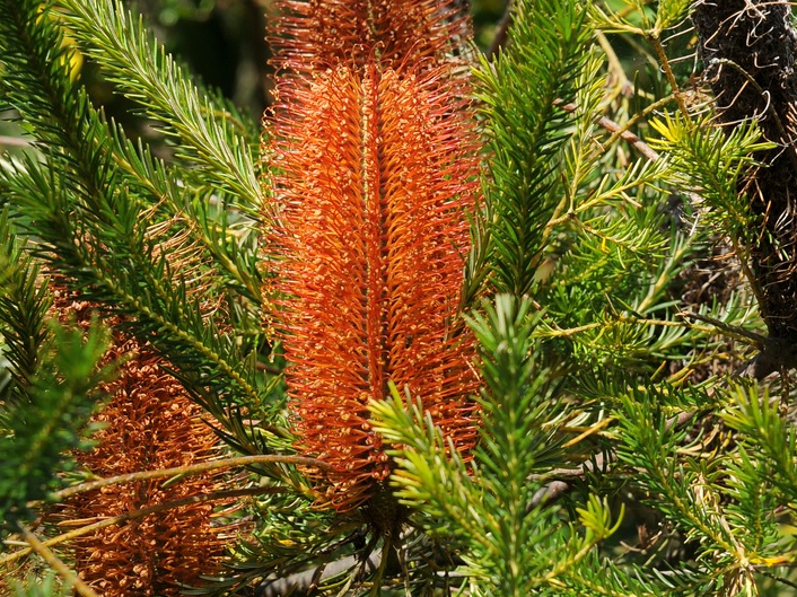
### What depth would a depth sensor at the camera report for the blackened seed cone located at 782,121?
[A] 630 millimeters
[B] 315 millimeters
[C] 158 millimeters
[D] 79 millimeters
A

